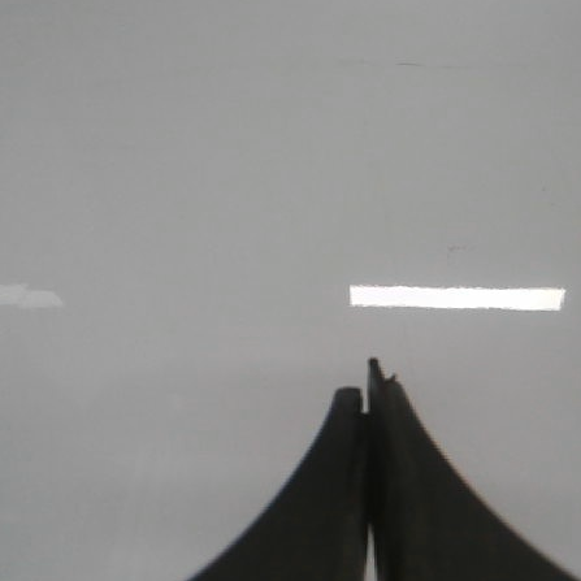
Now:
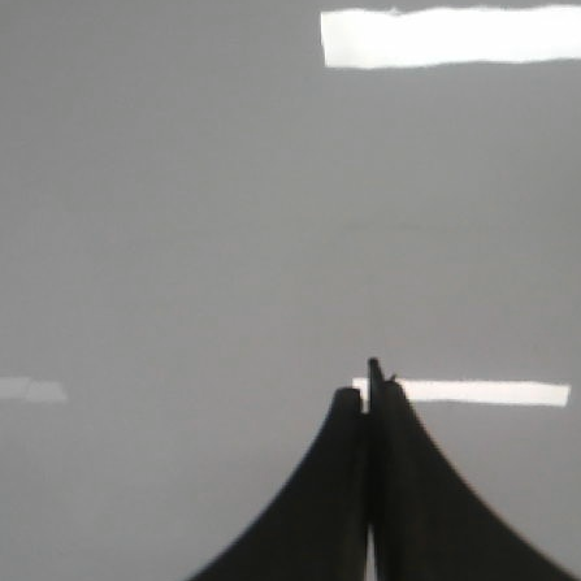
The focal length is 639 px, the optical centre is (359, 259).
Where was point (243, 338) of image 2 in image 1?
[229, 189]
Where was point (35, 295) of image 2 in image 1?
[1, 145]
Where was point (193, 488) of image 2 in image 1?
[181, 342]
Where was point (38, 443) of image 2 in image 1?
[15, 300]
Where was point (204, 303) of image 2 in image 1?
[186, 152]
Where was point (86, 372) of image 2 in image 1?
[61, 226]
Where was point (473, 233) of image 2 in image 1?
[480, 71]
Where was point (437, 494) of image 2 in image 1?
on the gripper
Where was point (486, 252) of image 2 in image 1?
[494, 92]
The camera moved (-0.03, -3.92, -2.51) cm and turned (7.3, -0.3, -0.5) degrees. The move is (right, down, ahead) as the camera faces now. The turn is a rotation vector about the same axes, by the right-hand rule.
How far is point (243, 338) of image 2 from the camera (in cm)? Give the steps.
Match in image 1: (229, 189)
Lens distortion: small
With the camera's turn undone = (229, 189) rotated by (-7.3, 0.3, 0.5) degrees = (233, 270)
Disparity in y = 270 - 338 = -68 px
Pixels from centre = 270 - 259 = 11 px
Depth = (focal length * move down - pixels from centre * move ahead) / disparity = (639 * (-3.92) - 11 * (-2.51)) / (-68) = (-2504.88 - (-27.61)) / (-68) = -2477.27 / (-68) = 36.4 cm
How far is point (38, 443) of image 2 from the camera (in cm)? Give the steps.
Match in image 1: (15, 300)
Lens distortion: small
With the camera's turn undone = (15, 300) rotated by (-7.3, 0.3, 0.5) degrees = (13, 380)
Disparity in y = 380 - 443 = -63 px
Pixels from centre = 380 - 259 = 121 px
Depth = (focal length * move down - pixels from centre * move ahead) / disparity = (639 * (-3.92) - 121 * (-2.51)) / (-63) = (-2504.88 - (-303.71)) / (-63) = -2201.17 / (-63) = 34.9 cm
